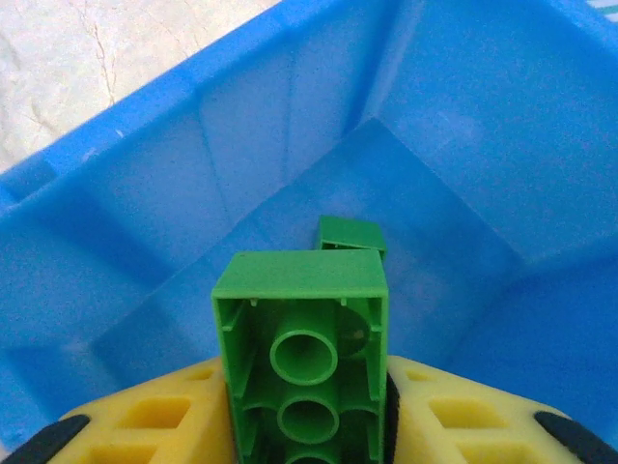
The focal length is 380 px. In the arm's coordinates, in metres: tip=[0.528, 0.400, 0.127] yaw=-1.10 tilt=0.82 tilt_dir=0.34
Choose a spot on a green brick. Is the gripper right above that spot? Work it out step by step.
Green brick: pixel (300, 291)
Spot straight below the gripper: (310, 376)
Offset right in the image ~ -0.006 m
Offset up in the image ~ 0.014 m
Image right, in the arm's axes = (cos(yaw), sin(yaw)) = (cos(-1.10), sin(-1.10)) = (0.454, -0.891)
Image up, in the arm's axes = (-sin(yaw), cos(yaw)) = (0.891, 0.454)
Move = offset right * image right + offset up * image up = -0.006 * (0.454, -0.891) + 0.014 * (0.891, 0.454) = (0.010, 0.012) m
Target = tip + move = (0.528, 0.400) + (0.010, 0.012) = (0.538, 0.412) m
Length of the move = sqrt(0.010**2 + 0.012**2) = 0.016 m
Lined up (within 0.02 m)? 0.016 < 0.02, so yes
